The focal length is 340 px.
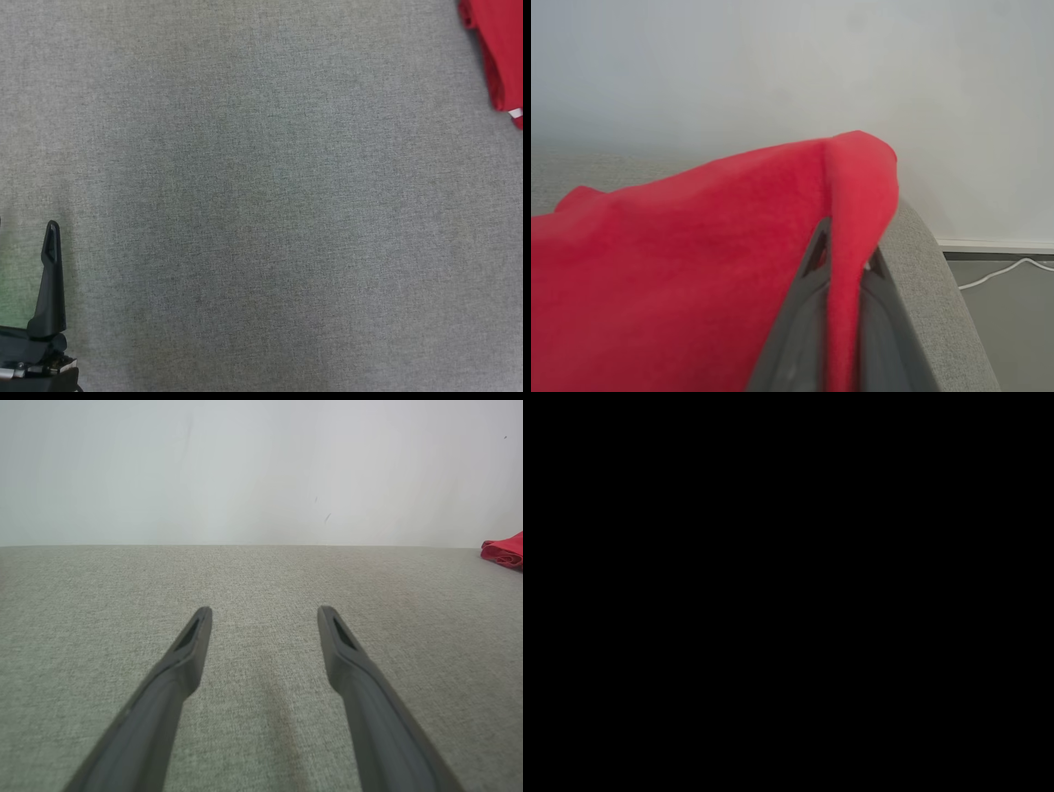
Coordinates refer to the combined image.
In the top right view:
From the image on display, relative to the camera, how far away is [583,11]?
31.9cm

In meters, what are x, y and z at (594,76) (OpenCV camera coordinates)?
(-0.200, -0.123, 0.377)

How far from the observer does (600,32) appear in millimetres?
339

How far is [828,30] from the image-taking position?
355mm

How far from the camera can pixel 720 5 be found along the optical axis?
13.14 inches

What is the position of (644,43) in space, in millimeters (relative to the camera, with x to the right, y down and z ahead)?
(-145, -150, 355)

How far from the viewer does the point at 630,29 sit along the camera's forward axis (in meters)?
0.34

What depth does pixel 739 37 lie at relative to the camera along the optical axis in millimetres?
360

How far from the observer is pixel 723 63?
37.9cm

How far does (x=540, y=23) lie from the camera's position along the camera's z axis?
0.32m
